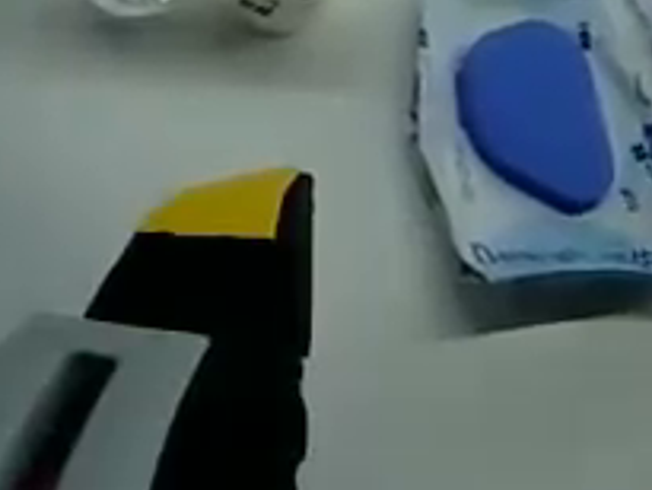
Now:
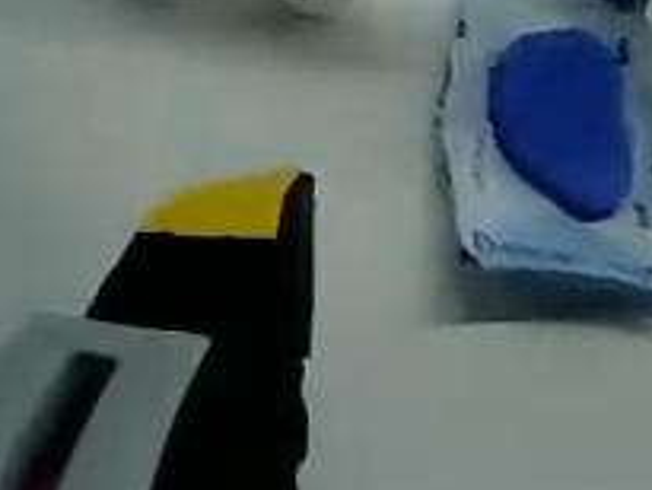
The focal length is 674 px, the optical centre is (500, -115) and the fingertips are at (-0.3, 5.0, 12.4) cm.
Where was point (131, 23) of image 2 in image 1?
[100, 50]
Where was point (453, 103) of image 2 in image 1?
[426, 117]
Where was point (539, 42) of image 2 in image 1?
[502, 38]
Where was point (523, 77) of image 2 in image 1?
[490, 75]
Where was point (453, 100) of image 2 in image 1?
[426, 113]
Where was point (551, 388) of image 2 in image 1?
[543, 386]
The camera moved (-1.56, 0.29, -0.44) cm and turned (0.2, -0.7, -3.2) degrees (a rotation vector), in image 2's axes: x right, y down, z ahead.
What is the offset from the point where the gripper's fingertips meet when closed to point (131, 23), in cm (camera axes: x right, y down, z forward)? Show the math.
In image 1: (100, 50)
Lens distortion: too large to triangulate
Depth ≈ 26.1 cm
Right of the camera ≈ -16.3 cm
Down from the camera ≈ 6.1 cm
From the fingertips = (right, down, depth) - fingertips = (-16.3, 6.1, 26.1) - (-0.3, 5.0, 12.4) = (-16.0, 1.1, 13.7) cm
Between the fingers? no
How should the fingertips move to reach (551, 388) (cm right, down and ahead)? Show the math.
In image 1: (543, 386)
Lens distortion: too large to triangulate
Depth ≈ 20.5 cm
Right of the camera ≈ 1.9 cm
Down from the camera ≈ 19.3 cm
From the fingertips = (right, down, depth) - fingertips = (1.9, 19.3, 20.5) - (-0.3, 5.0, 12.4) = (2.2, 14.3, 8.1) cm
Between the fingers? no
